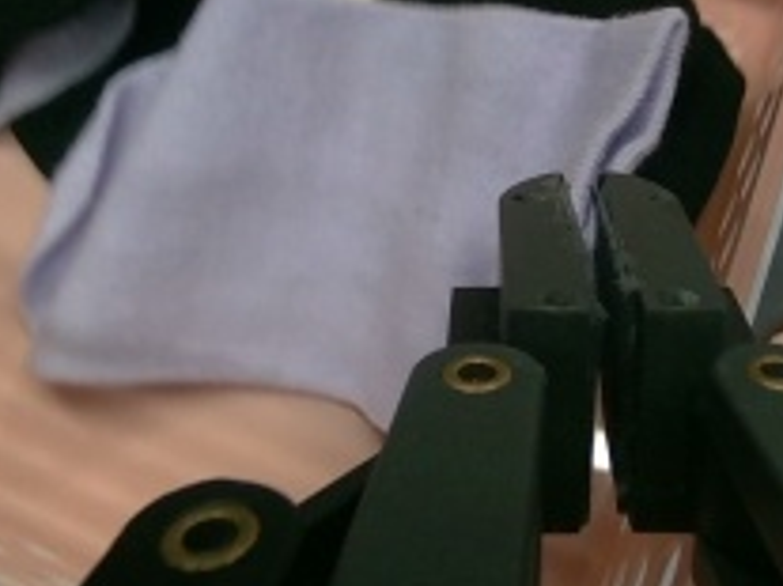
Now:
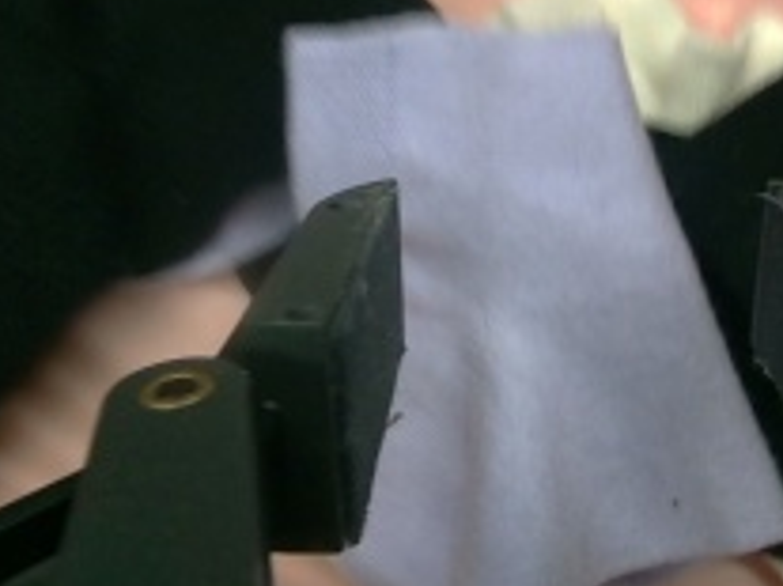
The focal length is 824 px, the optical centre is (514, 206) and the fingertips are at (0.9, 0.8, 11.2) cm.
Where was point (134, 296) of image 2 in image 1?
out of view
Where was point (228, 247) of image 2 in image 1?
[3, 106]
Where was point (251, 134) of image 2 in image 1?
[22, 8]
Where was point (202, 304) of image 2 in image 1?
out of view
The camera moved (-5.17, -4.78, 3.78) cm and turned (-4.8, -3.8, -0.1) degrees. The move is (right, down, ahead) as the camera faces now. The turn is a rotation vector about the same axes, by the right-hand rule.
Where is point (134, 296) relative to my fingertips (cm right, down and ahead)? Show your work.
Same point in image 1: out of view, so can't triangulate
Depth ≈ 16.4 cm
Right of the camera = (x - centre x) × depth / focal length = (134 - 514) × 16.4 / 824 = -7.6 cm
Down from the camera = (y - centre y) × depth / focal length = (296 - 206) × 16.4 / 824 = 1.8 cm
From the fingertips = (right, down, depth) - fingertips = (-7.6, 1.8, 16.4) - (0.9, 0.8, 11.2) = (-8.5, 1.0, 5.2) cm
Between the fingers? no
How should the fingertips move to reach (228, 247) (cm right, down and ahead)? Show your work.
Same point in image 1: (3, 106)
Lens distortion: small
Without the rotation = (3, 106) rotated by (4.8, 3.8, 0.1) degrees = (70, 39)
Disparity in y = 39 - 247 = -208 px
Pixels from centre = 39 - 206 = -167 px
Depth = (focal length × move down - pixels from centre × move ahead) / disparity = (824 × (-4.78) - (-167) × 3.78) / (-208) = (-3938.72 - (-631.26)) / (-208) = -3307.46 / (-208) = 15.9 cm
Right of the camera = (x - centre x) × depth / focal length = (228 - 514) × 15.9 / 824 = -5.5 cm
Down from the camera = (y - centre y) × depth / focal length = (247 - 206) × 15.9 / 824 = 0.8 cm
From the fingertips = (right, down, depth) - fingertips = (-5.5, 0.8, 15.9) - (0.9, 0.8, 11.2) = (-6.4, 0.0, 4.7) cm
Between the fingers? no
